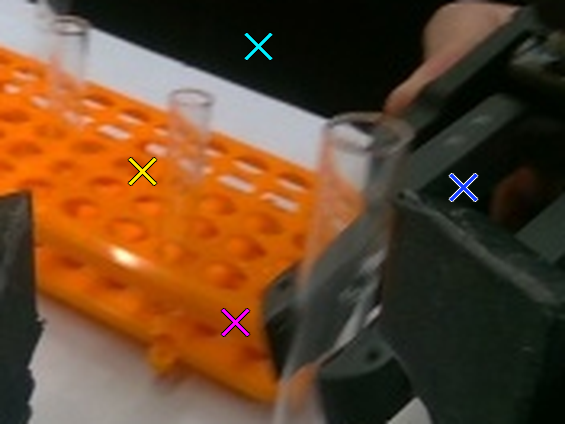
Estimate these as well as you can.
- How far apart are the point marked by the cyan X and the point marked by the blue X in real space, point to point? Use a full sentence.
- As the crow flies, the point marked by the cyan X to the point marked by the blue X is 1037 mm.
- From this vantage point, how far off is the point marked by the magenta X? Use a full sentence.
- The camera sees the point marked by the magenta X at a depth of 262 mm.
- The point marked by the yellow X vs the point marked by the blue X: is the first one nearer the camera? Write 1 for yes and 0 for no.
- 0
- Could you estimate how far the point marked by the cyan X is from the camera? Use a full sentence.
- The point marked by the cyan X lies at roughly 1183 mm from the camera.
